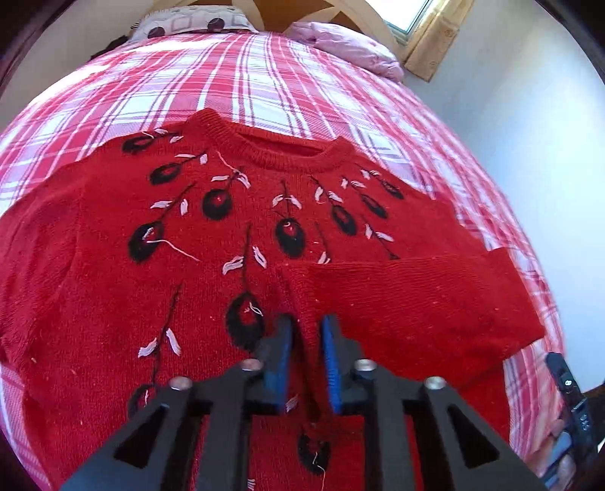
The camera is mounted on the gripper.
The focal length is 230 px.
Query: Relative to the camera, is the surface at [198, 298] nearer than the surface at [216, 222]? (yes/no)
Result: Yes.
Query: Based on this photo, what's the distance between the surface at [198, 298] and the surface at [477, 162]? Answer in millimetres. A rough figure will do.
Result: 917 mm.
Query: Give me the range from the camera to the surface at [201, 272]. Answer in millimetres. A rough figure will do.
Result: 120 mm.
Query: does the surface at [477, 162] exceed 300 mm in distance from the camera
(yes/no)
Result: Yes.
Query: Please tell me the depth of the surface at [466, 383] as seen from the camera. Answer in millimetres. A rough figure will do.
Result: 127 mm.
